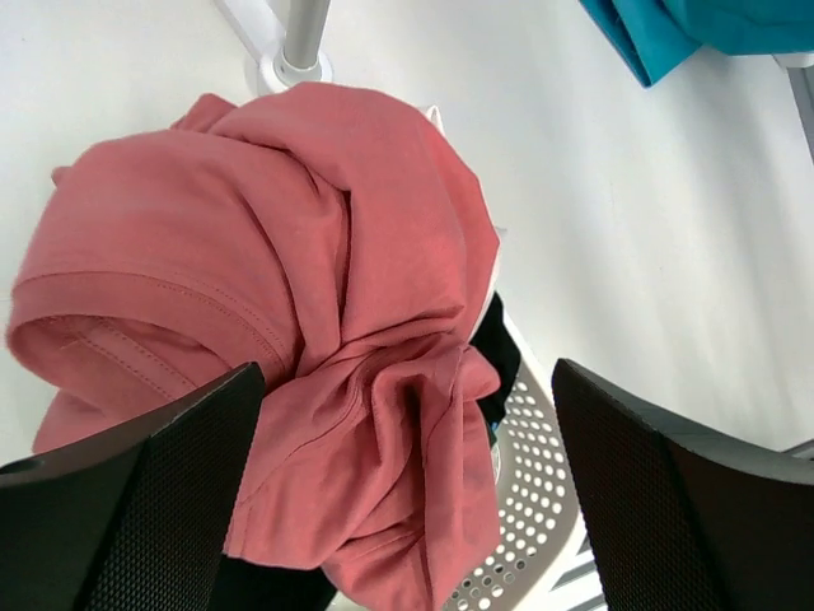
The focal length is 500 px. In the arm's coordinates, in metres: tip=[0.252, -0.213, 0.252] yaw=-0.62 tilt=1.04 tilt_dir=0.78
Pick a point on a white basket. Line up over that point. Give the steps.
White basket: at (541, 509)
Where the gripper would land: (355, 373)
Offset right in the image: about 0.156 m
Offset up in the image: about -0.099 m
Image right, in the arm's axes = (cos(yaw), sin(yaw)) = (cos(-0.62), sin(-0.62)) = (0.814, -0.581)
Image up, in the arm's axes = (-sin(yaw), cos(yaw)) = (0.581, 0.814)
Move = offset right * image right + offset up * image up = 0.156 * (0.814, -0.581) + (-0.099) * (0.581, 0.814) = (0.069, -0.171) m
Goal = tip + move = (0.252, -0.213) + (0.069, -0.171) = (0.321, -0.384) m
Length of the move = sqrt(0.069^2 + (-0.171)^2) = 0.184 m
Lined up before the move (within 0.02 m)? 0.184 >= 0.02, so no
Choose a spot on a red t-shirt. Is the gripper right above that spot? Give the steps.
Red t-shirt: at (293, 255)
Where the gripper would land: (355, 373)
Offset right in the image: about -0.030 m
Offset up in the image: about 0.050 m
Image right, in the arm's axes = (cos(yaw), sin(yaw)) = (cos(-0.62), sin(-0.62)) = (0.814, -0.581)
Image up, in the arm's axes = (-sin(yaw), cos(yaw)) = (0.581, 0.814)
Move = offset right * image right + offset up * image up = -0.030 * (0.814, -0.581) + 0.050 * (0.581, 0.814) = (0.005, 0.058) m
Goal = tip + move = (0.252, -0.213) + (0.005, 0.058) = (0.257, -0.155) m
Length of the move = sqrt(0.005^2 + 0.058^2) = 0.058 m
Lined up (within 0.02 m)? 0.058 >= 0.02, so no
